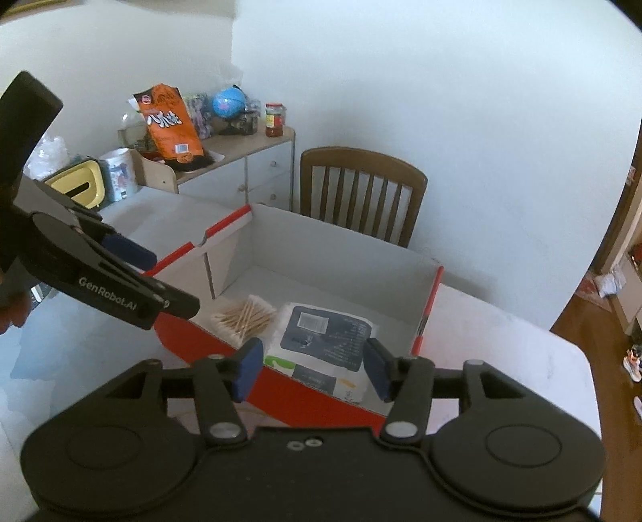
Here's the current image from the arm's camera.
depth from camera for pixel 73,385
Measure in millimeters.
~265 mm

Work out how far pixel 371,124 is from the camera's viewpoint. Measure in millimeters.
~954 mm

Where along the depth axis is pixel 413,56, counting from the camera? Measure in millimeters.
~743 mm

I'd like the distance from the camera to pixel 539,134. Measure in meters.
~0.679 m

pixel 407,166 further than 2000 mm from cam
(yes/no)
no

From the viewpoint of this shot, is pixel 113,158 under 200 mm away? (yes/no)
no

